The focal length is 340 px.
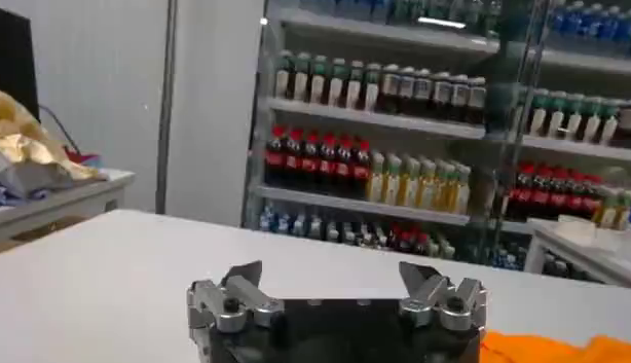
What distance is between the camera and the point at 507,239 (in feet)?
4.962

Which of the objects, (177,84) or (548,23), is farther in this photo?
(177,84)

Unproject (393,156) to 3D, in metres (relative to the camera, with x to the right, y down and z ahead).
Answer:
(0.328, -0.104, 1.444)

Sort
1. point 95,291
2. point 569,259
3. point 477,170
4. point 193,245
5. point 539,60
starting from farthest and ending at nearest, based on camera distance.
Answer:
point 477,170 > point 539,60 > point 569,259 > point 193,245 > point 95,291

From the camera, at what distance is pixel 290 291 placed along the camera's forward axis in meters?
0.482

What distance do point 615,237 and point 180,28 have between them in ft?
7.159

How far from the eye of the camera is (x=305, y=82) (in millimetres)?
1372

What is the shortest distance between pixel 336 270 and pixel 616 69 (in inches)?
61.63

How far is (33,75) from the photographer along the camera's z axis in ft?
3.311

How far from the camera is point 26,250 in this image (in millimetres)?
485

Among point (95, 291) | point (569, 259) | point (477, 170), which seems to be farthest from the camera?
point (477, 170)

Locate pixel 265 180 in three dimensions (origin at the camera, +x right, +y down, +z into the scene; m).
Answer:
(-0.211, -0.004, 1.435)

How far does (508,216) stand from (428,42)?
0.781 meters

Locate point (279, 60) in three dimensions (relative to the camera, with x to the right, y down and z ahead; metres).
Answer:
(-0.150, -0.496, 1.390)

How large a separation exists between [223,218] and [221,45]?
987mm

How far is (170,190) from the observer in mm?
2020

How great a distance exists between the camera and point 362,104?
1399 millimetres

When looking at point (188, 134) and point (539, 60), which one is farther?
point (188, 134)

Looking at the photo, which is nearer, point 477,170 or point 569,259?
point 569,259

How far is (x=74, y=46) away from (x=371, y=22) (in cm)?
168.7

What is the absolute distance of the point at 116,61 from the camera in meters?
1.915

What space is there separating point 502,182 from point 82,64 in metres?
2.241

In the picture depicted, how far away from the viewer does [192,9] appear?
1.864 meters
